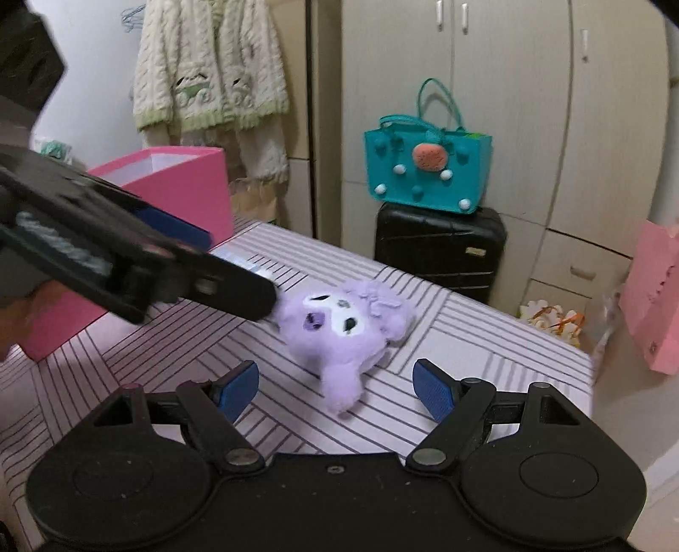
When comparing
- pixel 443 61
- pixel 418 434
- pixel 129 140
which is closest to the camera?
pixel 418 434

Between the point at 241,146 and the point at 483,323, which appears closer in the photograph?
the point at 483,323

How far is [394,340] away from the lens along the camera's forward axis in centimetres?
21.4

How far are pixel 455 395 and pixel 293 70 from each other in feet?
4.003

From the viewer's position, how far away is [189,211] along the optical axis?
0.971 ft

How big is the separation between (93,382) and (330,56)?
1.031m

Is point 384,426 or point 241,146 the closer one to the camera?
point 384,426

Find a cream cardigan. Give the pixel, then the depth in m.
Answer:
[208,68], 0.736 m

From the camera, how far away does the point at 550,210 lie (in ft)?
2.436

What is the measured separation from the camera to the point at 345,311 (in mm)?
197

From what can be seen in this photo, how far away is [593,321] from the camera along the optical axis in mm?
732

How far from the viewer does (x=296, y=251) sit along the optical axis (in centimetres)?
33.3

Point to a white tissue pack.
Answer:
[251,266]

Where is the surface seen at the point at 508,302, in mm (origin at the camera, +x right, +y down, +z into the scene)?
(593, 31, 967)

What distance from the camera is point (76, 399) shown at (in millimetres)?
165

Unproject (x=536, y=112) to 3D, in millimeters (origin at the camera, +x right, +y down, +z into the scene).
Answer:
(542, -488, 618)

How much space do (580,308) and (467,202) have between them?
0.589 metres

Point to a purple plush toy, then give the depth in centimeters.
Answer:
(340, 327), 18.8 centimeters

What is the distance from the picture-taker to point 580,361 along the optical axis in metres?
0.201

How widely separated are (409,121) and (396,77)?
0.326 metres

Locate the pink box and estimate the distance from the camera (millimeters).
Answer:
(187, 191), 284 millimeters
